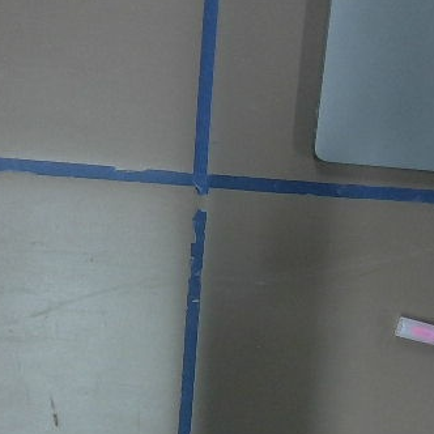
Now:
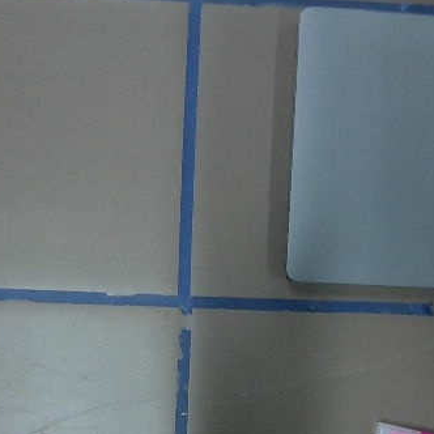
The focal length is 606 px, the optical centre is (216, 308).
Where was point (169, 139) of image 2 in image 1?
out of view
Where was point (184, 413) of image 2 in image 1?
[197, 300]
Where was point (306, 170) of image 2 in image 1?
[344, 32]
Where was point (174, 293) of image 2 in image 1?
[189, 170]
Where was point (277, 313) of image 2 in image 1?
[301, 196]
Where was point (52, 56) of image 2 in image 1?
out of view
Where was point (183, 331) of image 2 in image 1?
[198, 212]
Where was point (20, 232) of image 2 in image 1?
[19, 92]
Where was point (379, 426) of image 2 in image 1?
[401, 321]
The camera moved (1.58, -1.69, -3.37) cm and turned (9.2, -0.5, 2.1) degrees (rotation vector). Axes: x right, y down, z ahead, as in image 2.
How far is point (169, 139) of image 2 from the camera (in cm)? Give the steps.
Match in image 1: out of view, so can't triangulate
Estimated depth ≈ 48.7 cm
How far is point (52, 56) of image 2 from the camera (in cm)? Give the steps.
Match in image 1: out of view, so can't triangulate
Estimated depth ≈ 47.9 cm
